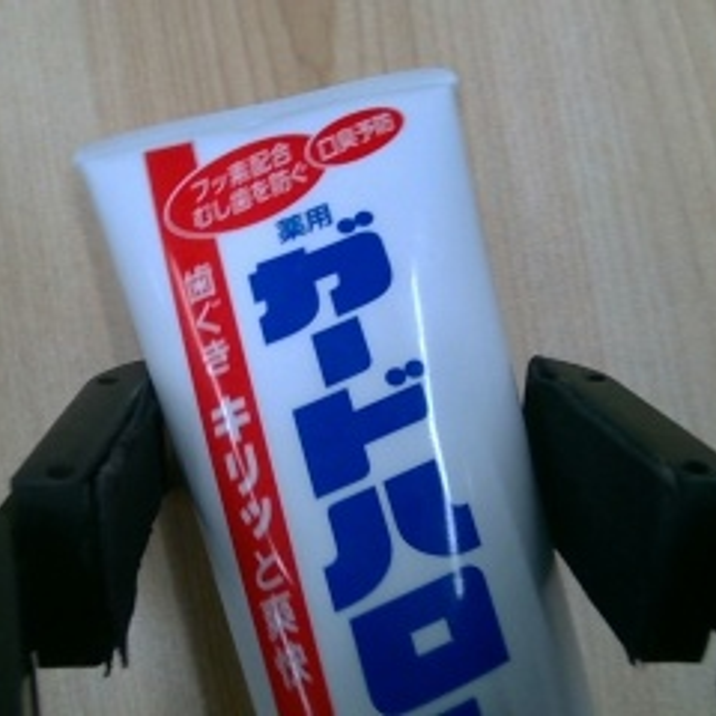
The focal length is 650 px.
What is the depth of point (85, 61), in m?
0.112
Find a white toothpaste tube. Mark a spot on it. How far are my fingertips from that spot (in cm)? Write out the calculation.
Where the fingertips would meet: at (339, 395), depth: about 11.2 cm
White toothpaste tube: at (287, 210), depth: about 7.6 cm
Ahead = object depth - fingertip depth = 7.6 - 11.2 = -3.6 cm
Right of the fingertips: about -0.9 cm
Down from the fingertips: about -2.4 cm
Distance = sqrt(ahead^2 + right^2 + down^2) = sqrt((-3.6)^2 + (-0.9)^2 + (-2.4)^2) = 4.4 cm
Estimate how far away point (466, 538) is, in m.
0.076
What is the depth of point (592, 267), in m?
0.109
